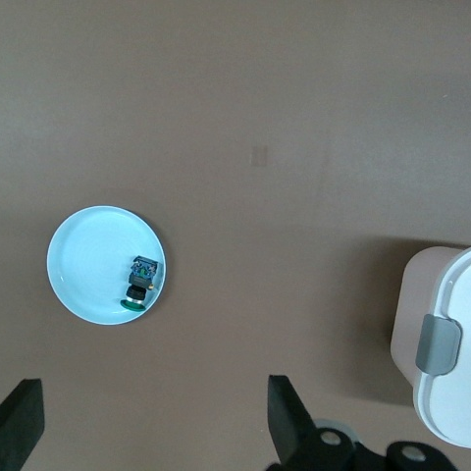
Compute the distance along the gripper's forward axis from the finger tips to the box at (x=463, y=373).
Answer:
256 millimeters
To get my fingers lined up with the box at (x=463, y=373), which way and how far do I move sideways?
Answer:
330 millimeters right
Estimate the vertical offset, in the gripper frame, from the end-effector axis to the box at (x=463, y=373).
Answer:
112 millimeters down
